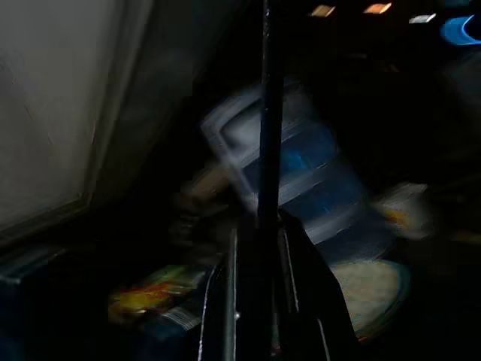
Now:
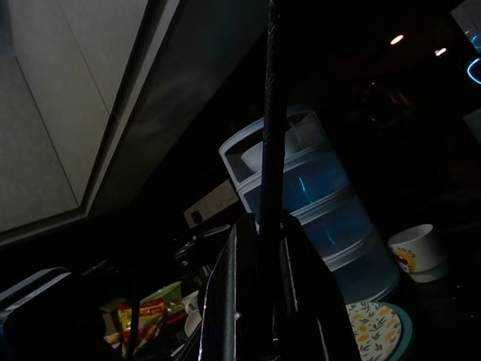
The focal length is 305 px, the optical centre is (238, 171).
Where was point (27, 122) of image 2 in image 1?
out of view
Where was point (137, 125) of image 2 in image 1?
[128, 111]
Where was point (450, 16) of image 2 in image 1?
out of view
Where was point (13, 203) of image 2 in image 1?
out of view
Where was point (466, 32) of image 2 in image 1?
out of view
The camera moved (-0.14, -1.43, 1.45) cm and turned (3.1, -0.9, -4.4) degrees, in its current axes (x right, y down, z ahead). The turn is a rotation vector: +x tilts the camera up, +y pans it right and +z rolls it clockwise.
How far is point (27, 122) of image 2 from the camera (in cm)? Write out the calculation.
In image 1: out of view, so can't triangulate
Depth ≈ 115.6 cm
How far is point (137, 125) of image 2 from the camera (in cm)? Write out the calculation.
In image 1: (128, 111)
Lens distortion: small
With the camera's turn undone = (128, 111) rotated by (-3.1, 0.9, 4.4) degrees = (139, 120)
Shift in y = 120 − 125 = -5 px, too small to triangulate
Depth ≈ 75.5 cm
